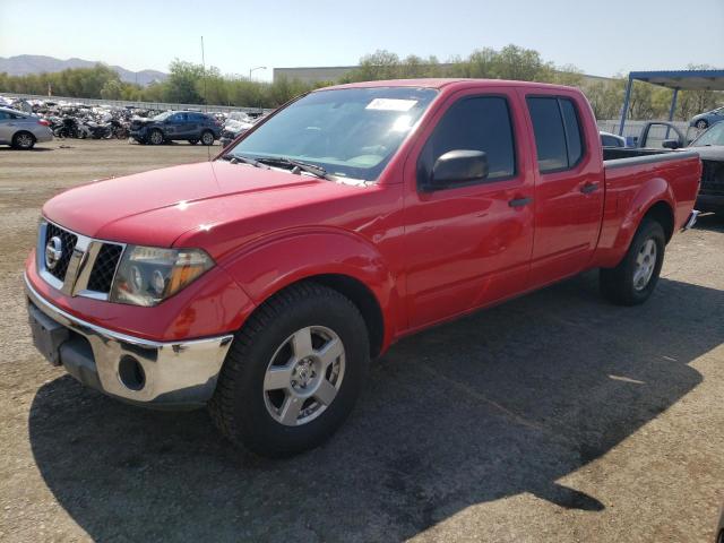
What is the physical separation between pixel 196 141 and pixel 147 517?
30.7 m

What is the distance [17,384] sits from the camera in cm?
348

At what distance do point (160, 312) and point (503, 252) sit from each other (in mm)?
2290

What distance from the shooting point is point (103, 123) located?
31359 mm

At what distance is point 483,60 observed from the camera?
3051 inches

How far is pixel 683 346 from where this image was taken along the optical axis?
4.55 metres

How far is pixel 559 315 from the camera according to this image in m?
5.19

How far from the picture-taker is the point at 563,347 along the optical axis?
175 inches

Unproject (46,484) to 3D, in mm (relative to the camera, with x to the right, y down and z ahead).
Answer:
(-1428, 967, 2615)

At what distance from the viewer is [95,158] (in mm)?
19453

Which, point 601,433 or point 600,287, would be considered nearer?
point 601,433

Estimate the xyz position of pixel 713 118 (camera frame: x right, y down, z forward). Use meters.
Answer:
(13.64, -5.95, 22.41)

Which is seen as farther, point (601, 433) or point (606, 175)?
point (606, 175)

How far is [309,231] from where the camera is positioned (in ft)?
8.96

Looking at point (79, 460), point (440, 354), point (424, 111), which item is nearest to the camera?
point (79, 460)

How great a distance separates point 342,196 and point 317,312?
0.61m

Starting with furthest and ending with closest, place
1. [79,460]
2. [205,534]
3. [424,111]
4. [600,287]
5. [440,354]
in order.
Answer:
[600,287] → [440,354] → [424,111] → [79,460] → [205,534]

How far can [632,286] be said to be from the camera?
537cm

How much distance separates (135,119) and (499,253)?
29.4 meters

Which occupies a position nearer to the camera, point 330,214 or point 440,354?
point 330,214

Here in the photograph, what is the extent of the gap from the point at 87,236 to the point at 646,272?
4943 mm

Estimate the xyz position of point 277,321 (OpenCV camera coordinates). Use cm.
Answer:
(-38, 23, 259)

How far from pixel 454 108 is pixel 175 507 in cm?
264
